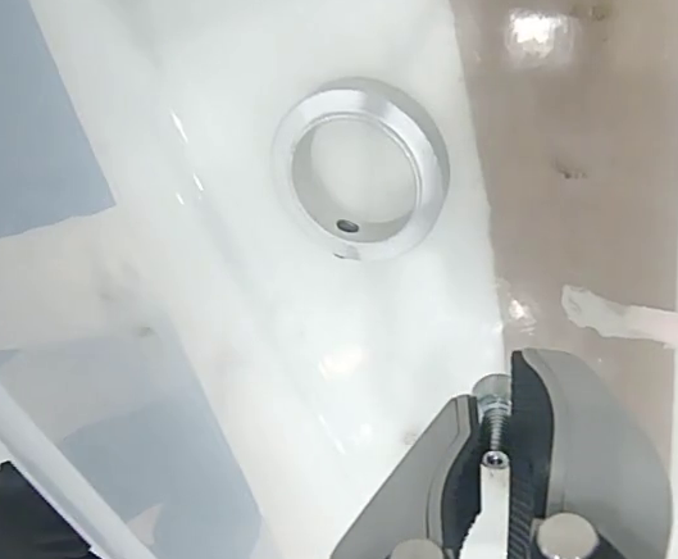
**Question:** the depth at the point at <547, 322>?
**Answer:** approximately 20.1 centimetres

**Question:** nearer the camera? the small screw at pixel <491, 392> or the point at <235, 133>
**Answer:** the small screw at pixel <491, 392>

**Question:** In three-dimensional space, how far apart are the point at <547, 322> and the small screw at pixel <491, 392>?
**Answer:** approximately 9.3 centimetres

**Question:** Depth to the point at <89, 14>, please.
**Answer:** approximately 19.3 centimetres

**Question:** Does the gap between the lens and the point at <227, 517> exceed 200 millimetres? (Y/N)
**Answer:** Y

